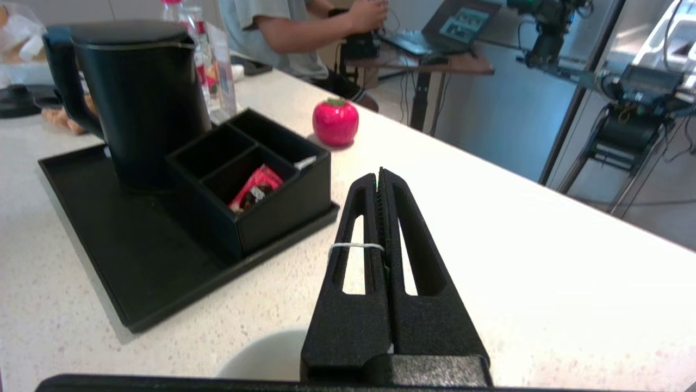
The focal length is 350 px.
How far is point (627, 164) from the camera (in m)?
1.017
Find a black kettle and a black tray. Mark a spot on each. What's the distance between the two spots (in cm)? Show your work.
Black kettle: at (134, 55), depth ~ 36.4 cm
Black tray: at (163, 263), depth ~ 35.6 cm
Offset in the image plane ~ 22.0 cm
Depth offset = 36.4 - 35.6 = 0.8 cm
Total distance = sqrt(offset in the image plane**2 + depth offset**2) = sqrt(22.0**2 + 0.8**2) = 22.0 cm
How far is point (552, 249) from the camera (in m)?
0.386
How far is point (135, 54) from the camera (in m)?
0.365
